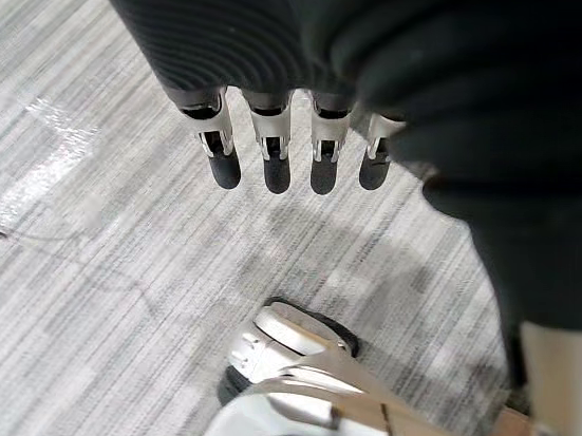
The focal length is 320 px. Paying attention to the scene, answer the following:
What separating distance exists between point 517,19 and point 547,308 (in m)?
0.049

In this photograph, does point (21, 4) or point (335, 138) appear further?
point (21, 4)

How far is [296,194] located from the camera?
1.955 feet

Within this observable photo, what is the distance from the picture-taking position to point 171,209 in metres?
0.585

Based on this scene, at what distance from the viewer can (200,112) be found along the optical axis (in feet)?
0.383

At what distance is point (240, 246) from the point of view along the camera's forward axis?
0.574 m

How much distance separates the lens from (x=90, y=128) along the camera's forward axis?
621 millimetres

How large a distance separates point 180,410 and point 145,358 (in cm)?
10.5

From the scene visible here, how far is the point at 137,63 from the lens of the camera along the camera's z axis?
64.9 centimetres

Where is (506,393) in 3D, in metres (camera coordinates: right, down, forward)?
(0.388, 0.315, 0.544)

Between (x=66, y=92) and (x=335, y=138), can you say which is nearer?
(x=335, y=138)

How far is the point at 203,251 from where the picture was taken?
1.871 ft

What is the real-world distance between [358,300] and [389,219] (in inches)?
6.41

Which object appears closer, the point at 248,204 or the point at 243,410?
the point at 243,410

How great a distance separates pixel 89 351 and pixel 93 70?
0.528 metres

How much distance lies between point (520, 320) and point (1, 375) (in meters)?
0.741

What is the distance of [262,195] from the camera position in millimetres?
592

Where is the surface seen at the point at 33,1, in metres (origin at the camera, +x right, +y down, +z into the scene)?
(-0.526, -0.441, 0.678)

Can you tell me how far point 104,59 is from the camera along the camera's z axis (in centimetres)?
65.2

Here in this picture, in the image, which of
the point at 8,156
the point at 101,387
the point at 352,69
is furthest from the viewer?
the point at 8,156

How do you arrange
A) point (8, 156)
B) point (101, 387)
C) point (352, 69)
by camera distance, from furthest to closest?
point (8, 156) → point (101, 387) → point (352, 69)

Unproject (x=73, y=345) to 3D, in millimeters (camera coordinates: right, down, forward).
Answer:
(-368, 217, 533)

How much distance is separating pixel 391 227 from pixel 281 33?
0.563 metres
